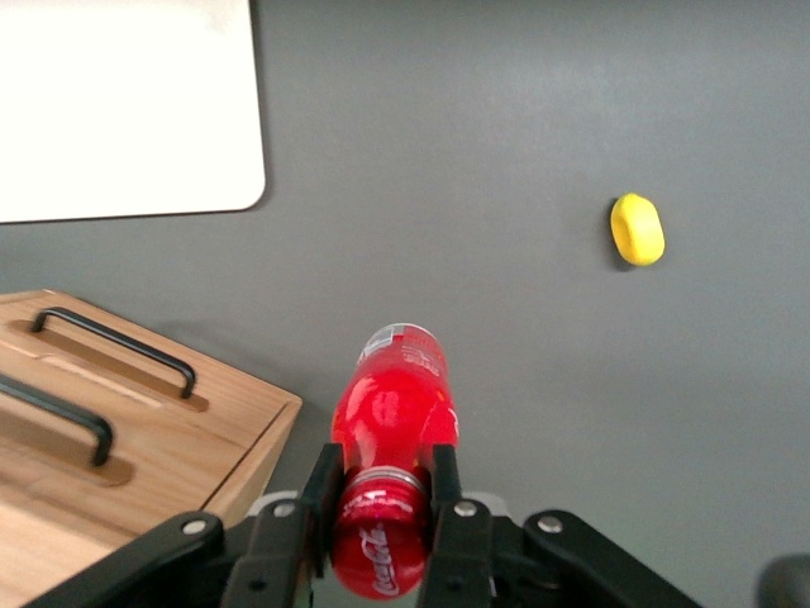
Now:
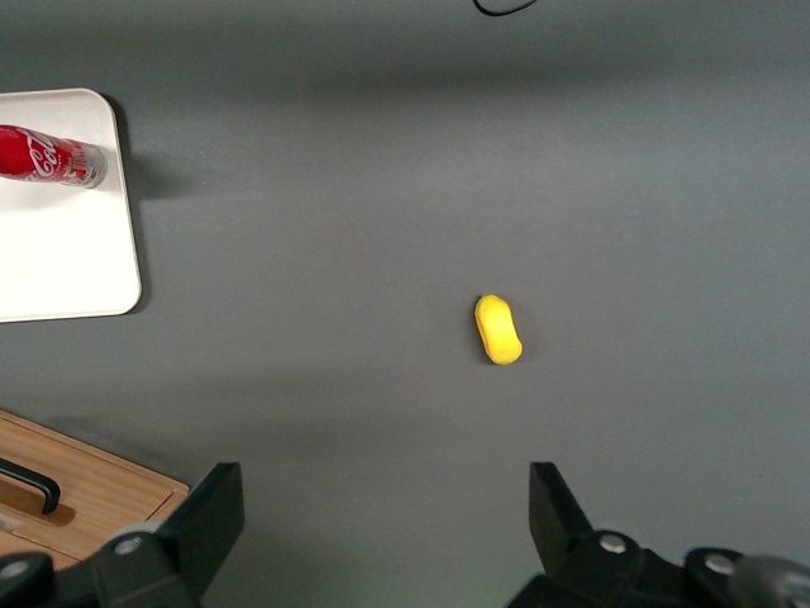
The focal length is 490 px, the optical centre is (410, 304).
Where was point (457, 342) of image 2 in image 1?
[588, 246]
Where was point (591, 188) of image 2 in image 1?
[733, 87]
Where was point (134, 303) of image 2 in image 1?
[257, 198]
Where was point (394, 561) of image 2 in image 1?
[509, 480]
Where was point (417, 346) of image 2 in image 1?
[547, 250]
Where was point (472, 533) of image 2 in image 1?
[591, 451]
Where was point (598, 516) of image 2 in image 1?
[719, 434]
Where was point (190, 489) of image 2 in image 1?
[302, 401]
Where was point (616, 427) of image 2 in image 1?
[744, 340]
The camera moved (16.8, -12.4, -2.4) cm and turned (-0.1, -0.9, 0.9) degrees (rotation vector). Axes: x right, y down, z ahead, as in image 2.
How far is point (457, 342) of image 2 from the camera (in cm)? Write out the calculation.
Match in image 1: (588, 246)
Lens distortion: small
Without the rotation = (588, 246) rotated by (0.1, 0.9, -0.9) degrees = (596, 242)
Shift in x = 596 - 457 = 139 px
Pixels from centre = 596 - 410 = 186 px
Depth = (focal length * move right - pixels from centre * move ahead) / shift = (490 * 16.8 - 186 * (-2.4)) / 139 = (8232 - (-446.4)) / 139 = 8678.4 / 139 = 62.4 cm
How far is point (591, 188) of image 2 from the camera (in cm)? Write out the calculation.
Match in image 1: (733, 87)
Lens distortion: small
Without the rotation = (733, 87) rotated by (0.1, 0.9, -0.9) degrees = (741, 79)
Shift in x = 741 - 591 = 150 px
Pixels from centre = 741 - 410 = 331 px
Depth = (focal length * move right - pixels from centre * move ahead) / shift = (490 * 16.8 - 331 * (-2.4)) / 150 = (8232 - (-794.4)) / 150 = 9026.4 / 150 = 60.2 cm
